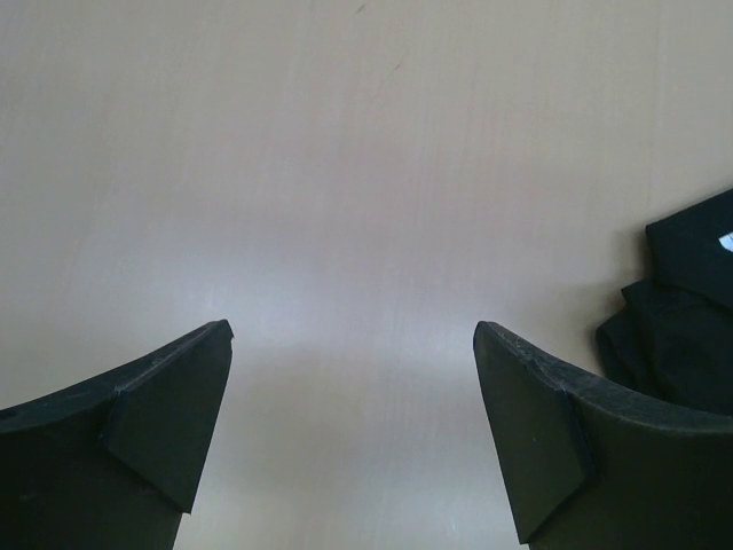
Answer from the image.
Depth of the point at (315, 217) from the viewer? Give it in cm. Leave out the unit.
30.4
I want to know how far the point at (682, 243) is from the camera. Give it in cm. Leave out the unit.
32.6
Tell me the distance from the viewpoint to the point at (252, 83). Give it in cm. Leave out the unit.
31.2
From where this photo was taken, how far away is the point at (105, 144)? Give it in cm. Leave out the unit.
28.8
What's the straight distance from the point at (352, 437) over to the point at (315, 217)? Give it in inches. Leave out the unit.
5.8
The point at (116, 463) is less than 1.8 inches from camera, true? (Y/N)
N.
